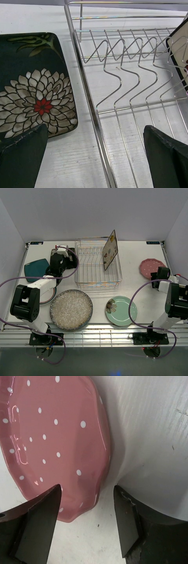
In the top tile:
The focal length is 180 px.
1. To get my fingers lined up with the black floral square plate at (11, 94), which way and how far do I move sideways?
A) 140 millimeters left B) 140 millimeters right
A
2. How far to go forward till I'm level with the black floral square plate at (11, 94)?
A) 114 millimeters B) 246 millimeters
A
